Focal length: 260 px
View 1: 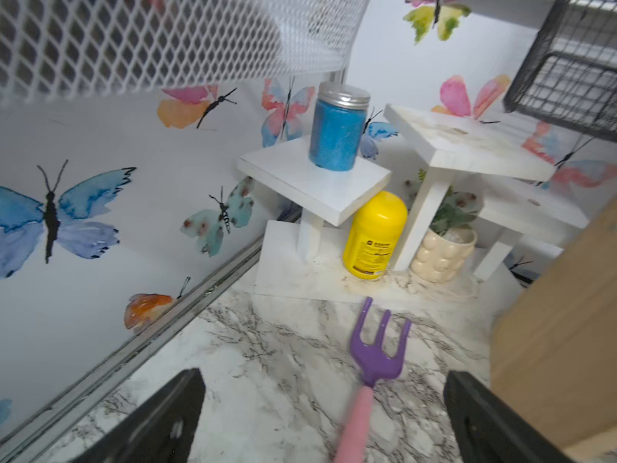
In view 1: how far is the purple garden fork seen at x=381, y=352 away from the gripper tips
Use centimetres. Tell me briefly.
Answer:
Around 26.2 centimeters, I'd say.
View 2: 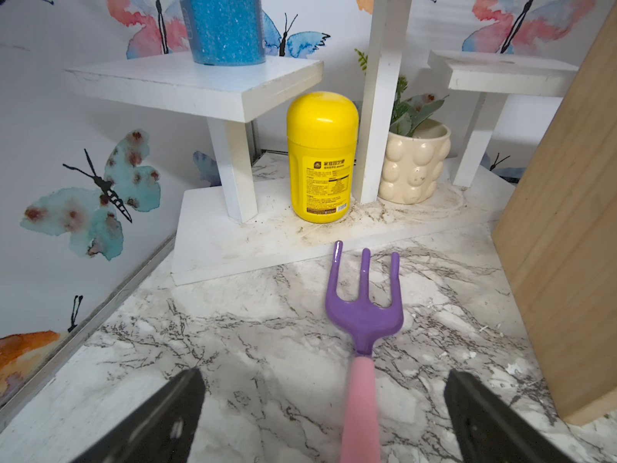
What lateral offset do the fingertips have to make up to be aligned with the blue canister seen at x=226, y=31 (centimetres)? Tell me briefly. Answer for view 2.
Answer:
Something like 7.7 centimeters to the left.
